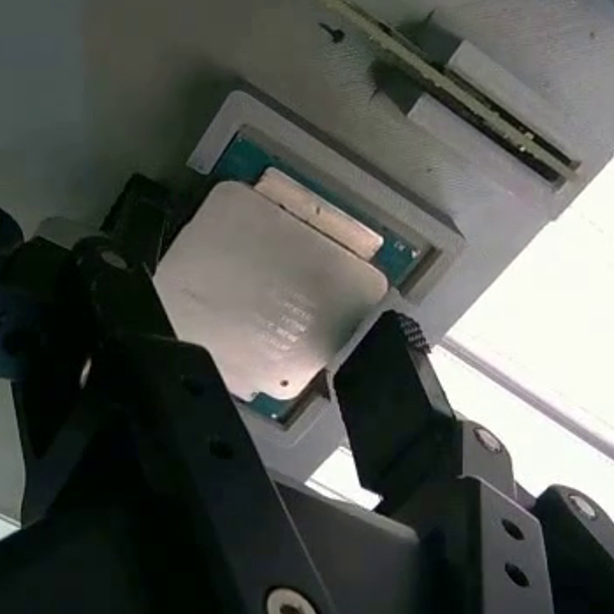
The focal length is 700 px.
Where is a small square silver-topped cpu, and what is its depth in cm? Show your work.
Location: (255, 287)
Endpoints: (178, 237), (336, 353)
Apparent size = √((336 − 178)² + (353 − 237)²) = 196 px
Physical size ≈ 4.2 cm
Depth = focal length × physical size ÷ apparent size = 700 × 4.2 ÷ 196 = 15.0 cm
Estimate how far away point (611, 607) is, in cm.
9.8
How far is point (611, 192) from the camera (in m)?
0.154
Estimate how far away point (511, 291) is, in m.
0.166
